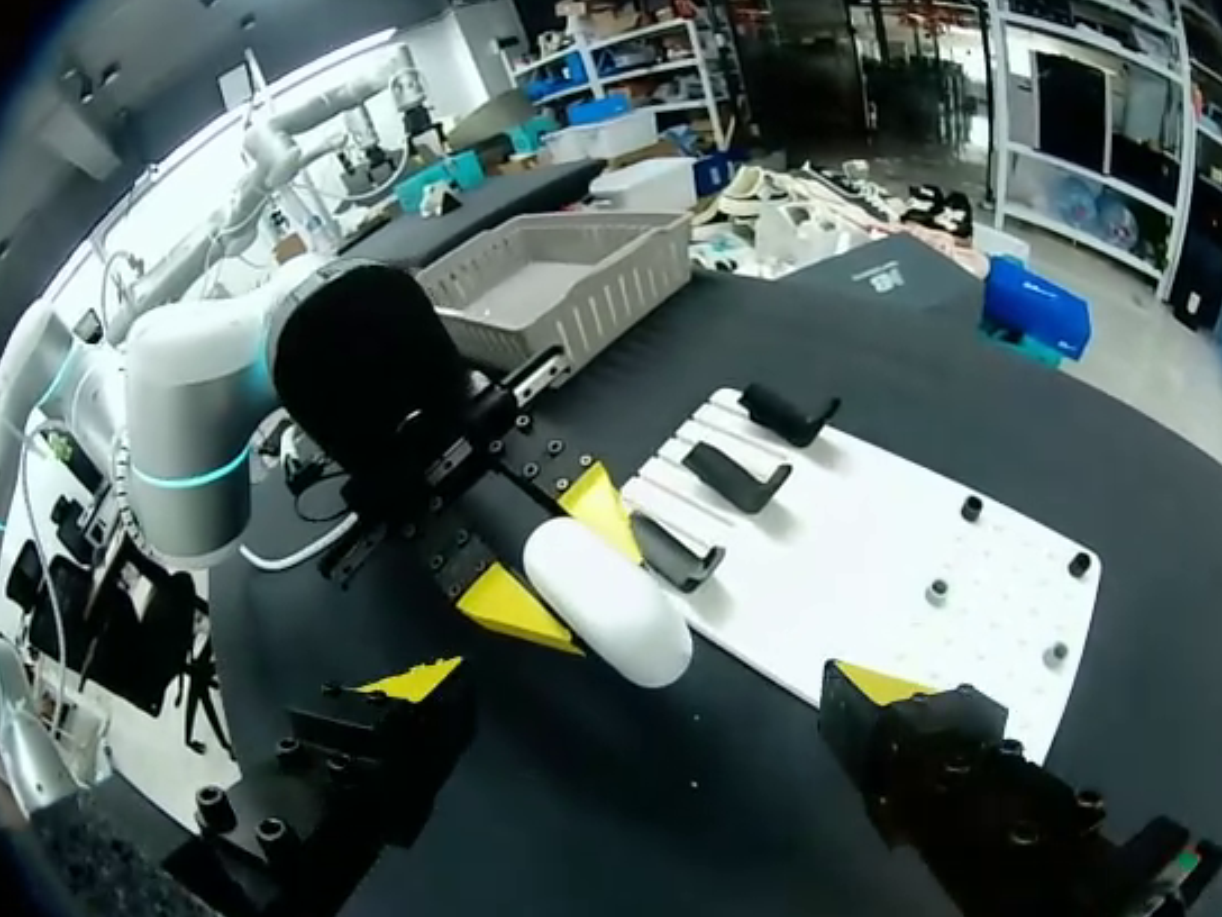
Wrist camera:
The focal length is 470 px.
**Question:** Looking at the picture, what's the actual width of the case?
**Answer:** 2.4 cm.

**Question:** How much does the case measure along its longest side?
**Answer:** 5.7 cm.

